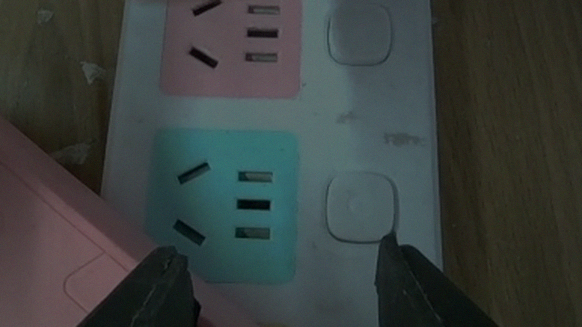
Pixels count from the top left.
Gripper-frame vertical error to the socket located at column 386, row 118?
2 mm up

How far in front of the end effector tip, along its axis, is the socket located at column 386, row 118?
48 mm

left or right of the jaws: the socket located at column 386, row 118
right

